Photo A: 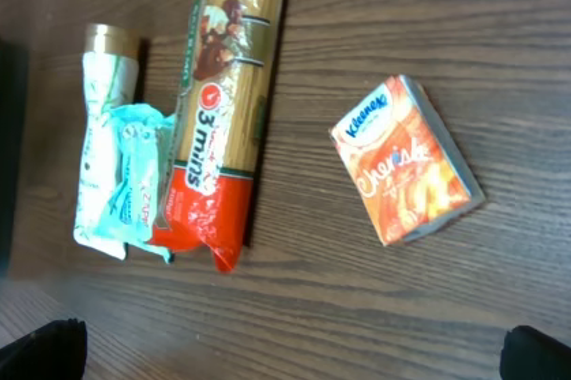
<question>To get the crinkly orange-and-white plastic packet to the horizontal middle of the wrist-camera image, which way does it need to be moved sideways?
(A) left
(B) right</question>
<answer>A</answer>
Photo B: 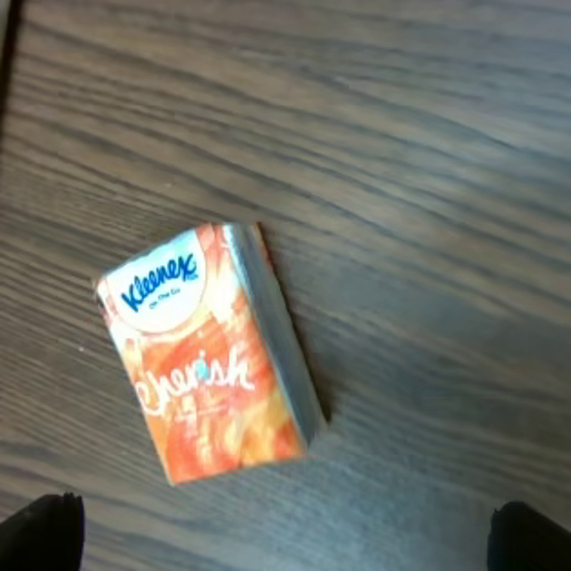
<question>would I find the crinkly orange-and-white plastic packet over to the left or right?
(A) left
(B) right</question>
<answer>A</answer>
